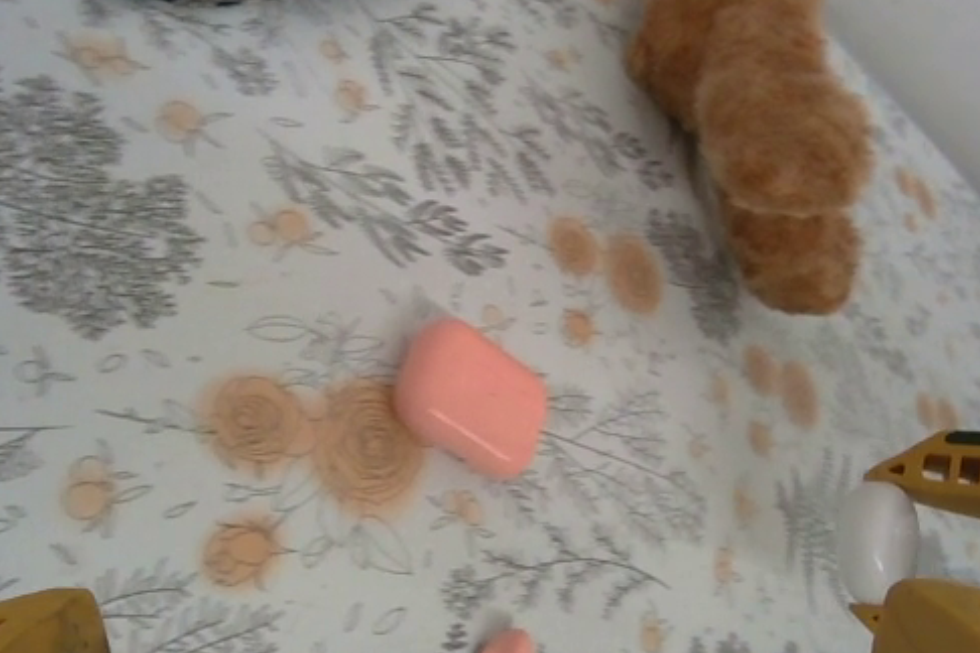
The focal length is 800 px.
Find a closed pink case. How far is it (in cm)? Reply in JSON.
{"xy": [468, 398], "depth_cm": 27.4}
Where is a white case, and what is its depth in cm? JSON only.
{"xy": [878, 543], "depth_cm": 30.2}
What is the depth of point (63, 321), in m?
0.215
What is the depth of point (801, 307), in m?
0.409
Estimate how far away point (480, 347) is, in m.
0.282
